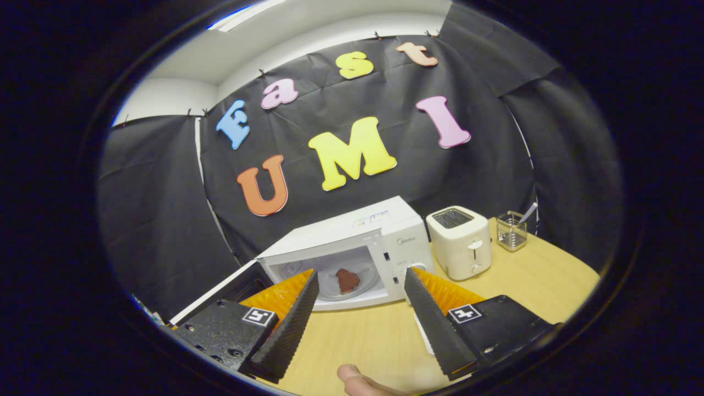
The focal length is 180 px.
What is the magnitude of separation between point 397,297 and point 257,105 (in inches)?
45.70

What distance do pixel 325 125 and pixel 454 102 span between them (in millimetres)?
662

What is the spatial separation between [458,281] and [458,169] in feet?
1.825

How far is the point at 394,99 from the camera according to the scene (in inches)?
27.48

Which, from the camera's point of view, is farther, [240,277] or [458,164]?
[458,164]

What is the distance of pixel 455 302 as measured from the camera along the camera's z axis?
0.076 metres

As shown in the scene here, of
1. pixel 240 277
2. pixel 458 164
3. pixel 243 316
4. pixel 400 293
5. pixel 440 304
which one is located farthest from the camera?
pixel 458 164

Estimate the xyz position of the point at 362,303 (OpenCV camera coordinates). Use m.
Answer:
(0.020, 0.305, 0.396)

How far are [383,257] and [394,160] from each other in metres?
0.519

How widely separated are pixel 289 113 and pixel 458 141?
0.856 m

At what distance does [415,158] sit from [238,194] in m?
0.917

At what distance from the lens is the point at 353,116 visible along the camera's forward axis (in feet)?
2.447

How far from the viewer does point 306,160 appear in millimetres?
791

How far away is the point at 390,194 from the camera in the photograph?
2.492 feet

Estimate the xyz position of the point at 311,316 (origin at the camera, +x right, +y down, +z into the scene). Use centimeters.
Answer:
(-12.8, 38.8, 41.0)

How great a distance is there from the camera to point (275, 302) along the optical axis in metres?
0.085

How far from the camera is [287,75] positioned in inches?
28.53

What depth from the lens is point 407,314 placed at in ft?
1.075

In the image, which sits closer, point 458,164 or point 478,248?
point 478,248

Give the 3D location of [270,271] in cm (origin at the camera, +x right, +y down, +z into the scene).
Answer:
(-22.5, 21.4, 40.2)

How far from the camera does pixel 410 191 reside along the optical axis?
744mm

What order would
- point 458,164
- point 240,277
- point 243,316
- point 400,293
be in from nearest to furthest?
point 243,316
point 240,277
point 400,293
point 458,164

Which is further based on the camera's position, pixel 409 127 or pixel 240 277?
pixel 409 127
